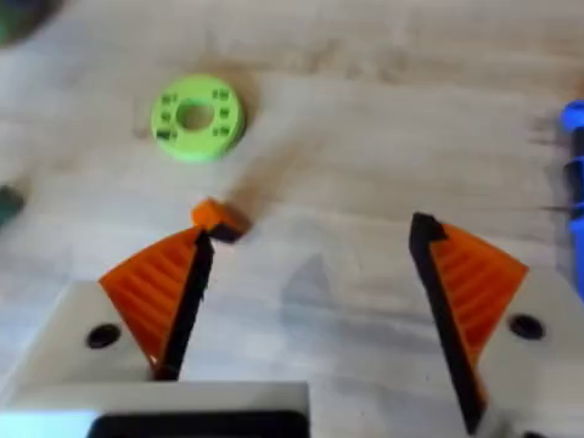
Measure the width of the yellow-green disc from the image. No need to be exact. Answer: Looks like 3in.
